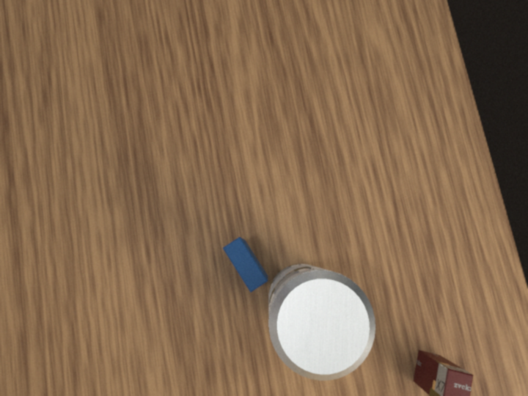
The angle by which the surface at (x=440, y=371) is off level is 90°.
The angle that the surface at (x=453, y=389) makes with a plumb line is 90°.
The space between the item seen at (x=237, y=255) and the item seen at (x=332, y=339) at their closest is 0.005 metres.
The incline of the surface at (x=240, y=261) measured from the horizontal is 0°.
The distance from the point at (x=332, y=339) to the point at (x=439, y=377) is 0.135 metres.
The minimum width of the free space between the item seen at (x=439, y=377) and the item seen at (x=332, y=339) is 0.077 metres.
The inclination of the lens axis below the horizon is 82°.
